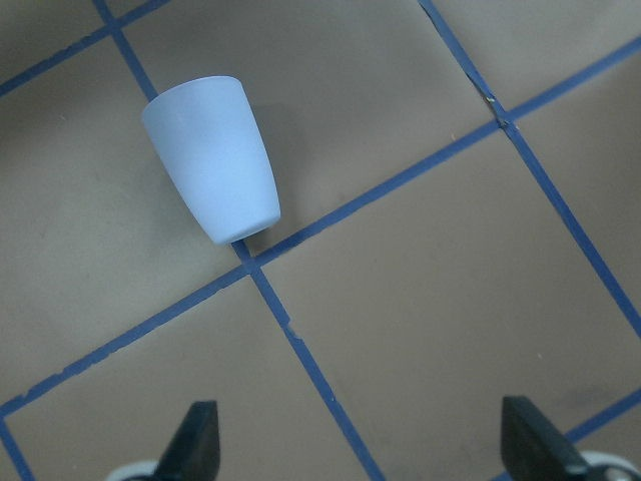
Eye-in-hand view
Estimate the camera's range to the surface at <55, 354>. Use a full sentence.
=> The camera is separated from the surface at <55, 354> by 37.3 centimetres.
Estimate the camera's range to the surface at <468, 371>. Use a full sentence.
=> The camera is separated from the surface at <468, 371> by 36.4 centimetres.
Estimate the camera's range to the surface at <439, 17>. Use a full sentence.
=> The camera is separated from the surface at <439, 17> by 39.3 centimetres.
Estimate the camera's range to the surface at <198, 163>. Use a full sentence.
=> The camera is separated from the surface at <198, 163> by 31.9 centimetres.
Estimate the camera's range to the surface at <194, 67>. Use a full sentence.
=> The camera is separated from the surface at <194, 67> by 39.5 centimetres.
Estimate the camera's range to the surface at <269, 455>. Use a full sentence.
=> The camera is separated from the surface at <269, 455> by 36.2 centimetres.
How far would I have to move to get from the surface at <55, 354> to the surface at <468, 371> in a straight line? Use a full sentence.
=> The actual distance between the surface at <55, 354> and the surface at <468, 371> is close to 32.9 centimetres.
depth from camera for the surface at <42, 310>
Tell me briefly.
=> The surface at <42, 310> is at a depth of 37.7 centimetres.
